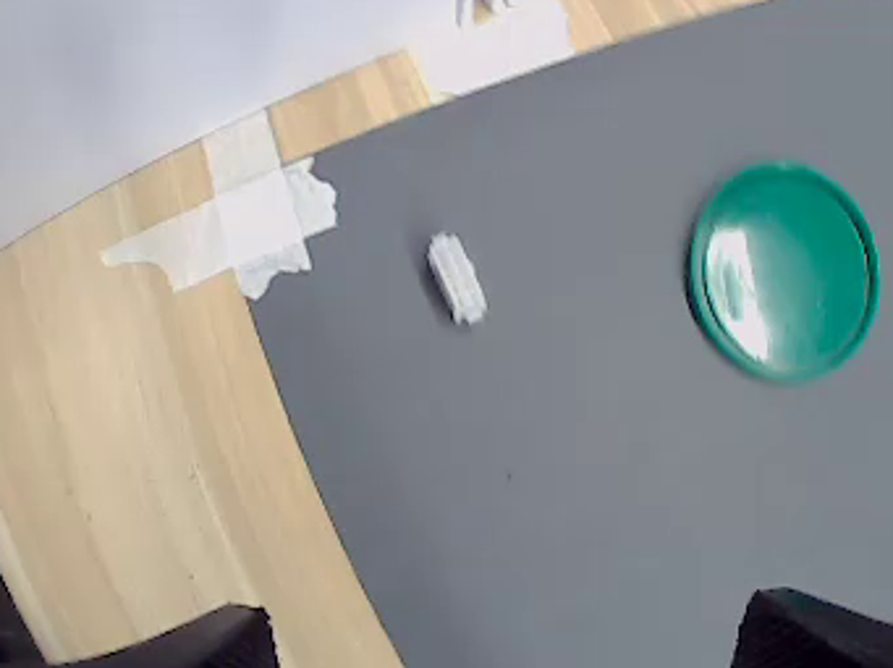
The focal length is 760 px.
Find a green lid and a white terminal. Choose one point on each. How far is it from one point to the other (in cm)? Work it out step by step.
Green lid: at (786, 271), depth ~ 27.1 cm
White terminal: at (456, 281), depth ~ 24.8 cm
Difference in the image plane ~ 12.5 cm
Depth difference = 27.1 - 24.8 = 2.3 cm
Distance = sqrt(difference in the image plane**2 + depth difference**2) = sqrt(12.5**2 + 2.3**2) = 12.7 cm
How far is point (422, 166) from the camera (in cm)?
28.1
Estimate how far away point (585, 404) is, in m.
0.258
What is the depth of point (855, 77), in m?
0.301
